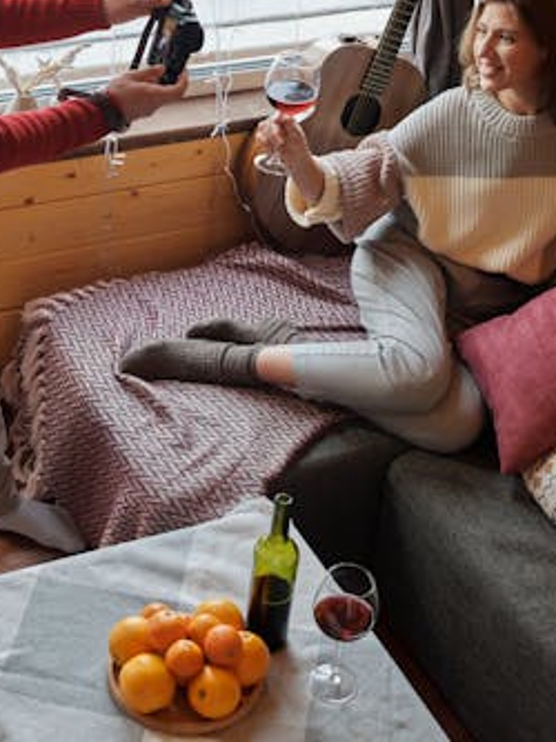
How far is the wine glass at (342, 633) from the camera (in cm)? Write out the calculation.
Edge pixels: (357, 563), (319, 701)
Real span: about 18.8 cm
Apparent span = sqrt((357 - 319)^2 + (701 - 563)^2) = 143 px
Focal length: about 1620 px
Distance = focal length * real span / apparent span = 1620 * 18.8 / 143 = 213.0 cm
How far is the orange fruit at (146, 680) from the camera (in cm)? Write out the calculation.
Edge pixels: (146, 652), (146, 714)
Real span: about 8.0 cm
Apparent span = 714 - 652 = 62 px
Distance = focal length * real span / apparent span = 1620 * 8.0 / 62 = 209.0 cm
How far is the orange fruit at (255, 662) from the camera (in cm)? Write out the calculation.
Edge pixels: (251, 631), (244, 686)
Real span: about 7.2 cm
Apparent span = sqrt((251 - 244)^2 + (686 - 631)^2) = 55 px
Distance = focal length * real span / apparent span = 1620 * 7.2 / 55 = 212.1 cm
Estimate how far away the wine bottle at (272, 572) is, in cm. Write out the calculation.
Edge pixels: (285, 492), (265, 644)
Real span: about 20.9 cm
Apparent span = sqrt((285 - 265)^2 + (644 - 492)^2) = 153 px
Distance = focal length * real span / apparent span = 1620 * 20.9 / 153 = 221.3 cm
